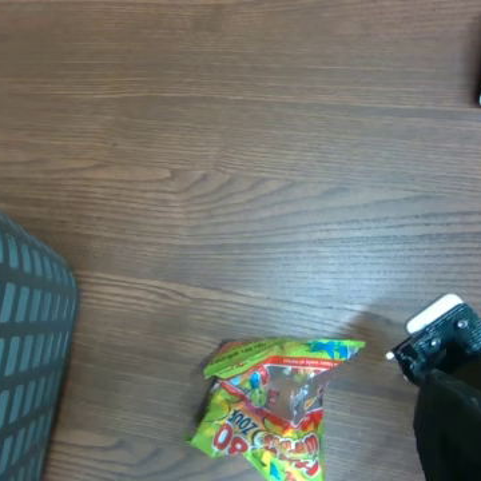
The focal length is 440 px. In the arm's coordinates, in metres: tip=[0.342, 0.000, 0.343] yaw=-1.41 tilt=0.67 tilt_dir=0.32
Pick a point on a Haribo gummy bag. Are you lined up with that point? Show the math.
Haribo gummy bag: pixel (278, 409)
Spot straight below the gripper: (222, 347)
Offset right in the image ≈ 0.049 m
Offset up in the image ≈ -0.052 m
Image right, in the arm's axes = (cos(yaw), sin(yaw)) = (cos(-1.41), sin(-1.41)) = (0.160, -0.987)
Image up, in the arm's axes = (-sin(yaw), cos(yaw)) = (0.987, 0.160)
Move = offset right * image right + offset up * image up = 0.049 * (0.160, -0.987) + (-0.052) * (0.987, 0.160) = (-0.043, -0.057) m
Target = tip + move = (0.342, 0.000) + (-0.043, -0.057) = (0.299, -0.057) m
Length of the move = sqrt((-0.043)^2 + (-0.057)^2) = 0.071 m
Lined up (within 0.02 m)? 0.071 >= 0.02, so no
